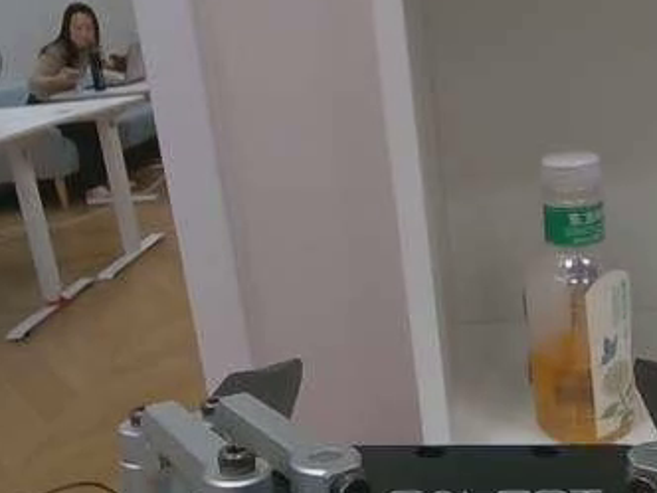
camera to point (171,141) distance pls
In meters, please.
0.755
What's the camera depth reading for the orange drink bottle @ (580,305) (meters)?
0.499
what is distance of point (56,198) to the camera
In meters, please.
5.058
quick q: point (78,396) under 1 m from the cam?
No
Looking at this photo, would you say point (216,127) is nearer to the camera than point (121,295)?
Yes
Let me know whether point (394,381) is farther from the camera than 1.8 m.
No
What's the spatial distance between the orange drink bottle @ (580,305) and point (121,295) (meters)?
2.943
